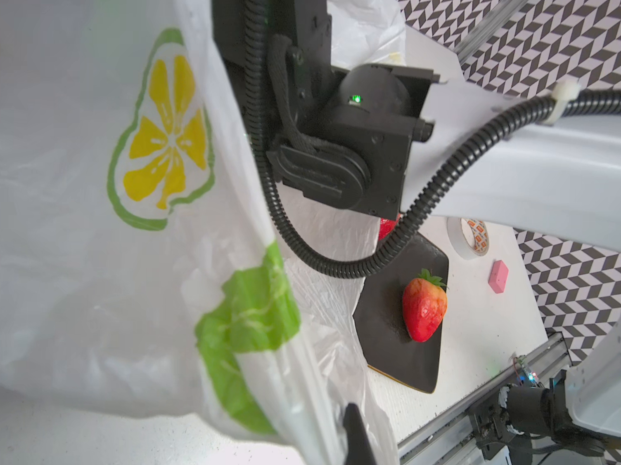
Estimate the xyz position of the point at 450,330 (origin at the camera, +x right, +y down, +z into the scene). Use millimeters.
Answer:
(215, 141, 405)

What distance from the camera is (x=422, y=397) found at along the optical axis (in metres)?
0.344

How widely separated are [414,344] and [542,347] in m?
0.377

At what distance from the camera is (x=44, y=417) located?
0.625 feet

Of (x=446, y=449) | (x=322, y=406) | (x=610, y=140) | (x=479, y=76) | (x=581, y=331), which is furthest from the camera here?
(x=479, y=76)

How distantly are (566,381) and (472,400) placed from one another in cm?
12.0

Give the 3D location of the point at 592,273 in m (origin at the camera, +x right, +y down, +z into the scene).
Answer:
(0.563, 0.077, 0.519)

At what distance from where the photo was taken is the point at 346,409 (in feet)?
0.274

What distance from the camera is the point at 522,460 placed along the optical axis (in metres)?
0.402

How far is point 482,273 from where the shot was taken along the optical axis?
50.7 centimetres

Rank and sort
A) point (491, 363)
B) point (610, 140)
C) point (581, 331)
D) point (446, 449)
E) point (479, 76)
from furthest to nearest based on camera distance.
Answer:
point (479, 76) → point (581, 331) → point (491, 363) → point (446, 449) → point (610, 140)

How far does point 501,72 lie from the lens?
26.29 inches

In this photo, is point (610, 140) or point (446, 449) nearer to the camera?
point (610, 140)

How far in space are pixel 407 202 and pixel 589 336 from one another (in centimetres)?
68.2

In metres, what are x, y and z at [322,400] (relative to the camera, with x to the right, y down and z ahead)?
(0.003, 0.042, 0.071)

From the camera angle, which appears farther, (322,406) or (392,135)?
(392,135)

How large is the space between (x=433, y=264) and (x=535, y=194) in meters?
0.311

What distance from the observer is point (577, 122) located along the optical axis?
0.123 meters

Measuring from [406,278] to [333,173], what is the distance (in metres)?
0.283

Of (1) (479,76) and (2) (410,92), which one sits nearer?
(2) (410,92)

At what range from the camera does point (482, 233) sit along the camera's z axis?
0.514m

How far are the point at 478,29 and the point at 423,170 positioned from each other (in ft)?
2.723

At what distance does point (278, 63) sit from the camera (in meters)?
0.140
